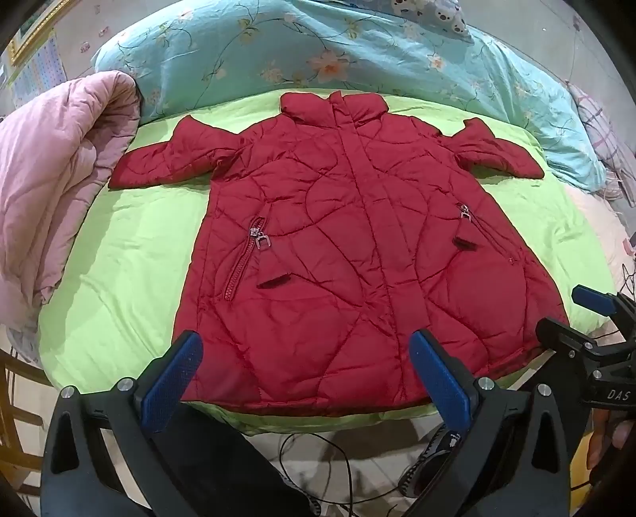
**Give a pixel on a floral duvet, and its distance along the optical axis in cm.**
x=318, y=52, 45.0 cm

**Depth estimate for the puffer coat at x=338, y=247, please. Tell me briefly.**
It's roughly 30.8 cm from the lens.

